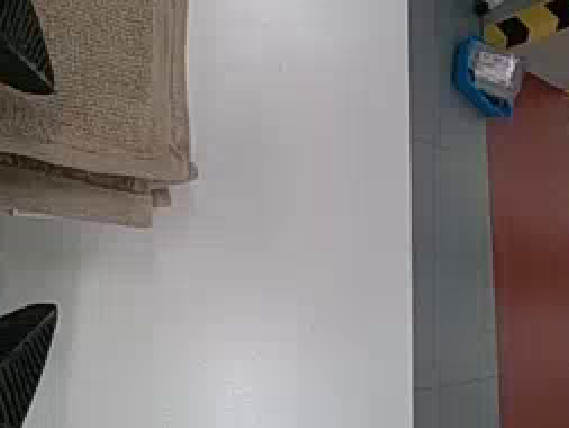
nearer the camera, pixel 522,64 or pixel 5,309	Pixel 5,309
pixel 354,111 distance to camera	32.4 cm
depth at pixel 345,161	31.4 cm
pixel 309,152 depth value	29.6 cm
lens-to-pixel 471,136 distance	196.7 cm
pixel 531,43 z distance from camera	205.0 cm
